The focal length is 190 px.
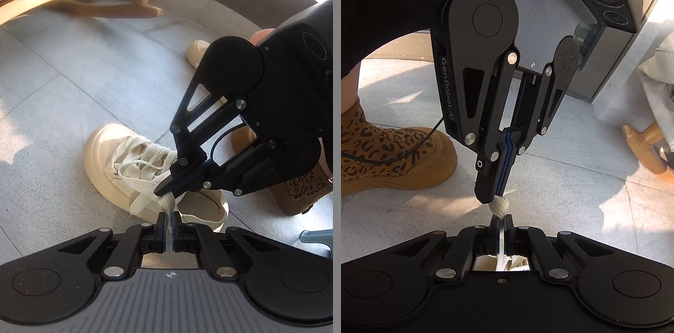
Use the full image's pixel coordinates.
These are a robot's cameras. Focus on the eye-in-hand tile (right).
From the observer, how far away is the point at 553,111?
6.04 inches

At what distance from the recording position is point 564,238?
0.090m

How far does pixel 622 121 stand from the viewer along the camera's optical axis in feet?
1.833

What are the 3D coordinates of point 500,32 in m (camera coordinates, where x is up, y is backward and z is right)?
(0.068, -0.081, -0.003)

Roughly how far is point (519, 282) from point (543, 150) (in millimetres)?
375

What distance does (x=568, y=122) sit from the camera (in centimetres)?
50.1

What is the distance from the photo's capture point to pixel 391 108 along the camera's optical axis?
1.189ft

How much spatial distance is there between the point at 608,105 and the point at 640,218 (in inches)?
13.75

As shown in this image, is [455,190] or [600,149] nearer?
[455,190]

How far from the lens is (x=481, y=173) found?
5.34 inches

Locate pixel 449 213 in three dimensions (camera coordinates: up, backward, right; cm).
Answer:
(-7.3, -28.5, -9.1)

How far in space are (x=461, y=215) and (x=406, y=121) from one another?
229mm

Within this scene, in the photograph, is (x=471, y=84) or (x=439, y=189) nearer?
(x=471, y=84)

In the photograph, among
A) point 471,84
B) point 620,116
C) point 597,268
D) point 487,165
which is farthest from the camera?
point 620,116

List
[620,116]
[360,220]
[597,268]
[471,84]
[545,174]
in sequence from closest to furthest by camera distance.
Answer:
1. [597,268]
2. [471,84]
3. [360,220]
4. [545,174]
5. [620,116]

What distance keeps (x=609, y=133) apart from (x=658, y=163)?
18.7 centimetres

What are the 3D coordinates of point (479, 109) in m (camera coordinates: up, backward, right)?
(0.031, -0.099, -0.015)

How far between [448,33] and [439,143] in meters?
0.235

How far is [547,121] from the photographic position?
155mm

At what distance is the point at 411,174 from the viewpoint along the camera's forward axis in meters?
0.255

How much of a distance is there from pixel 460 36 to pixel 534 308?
0.104 metres

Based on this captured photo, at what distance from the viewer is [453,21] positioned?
0.206ft

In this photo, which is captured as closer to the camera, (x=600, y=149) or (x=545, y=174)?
(x=545, y=174)
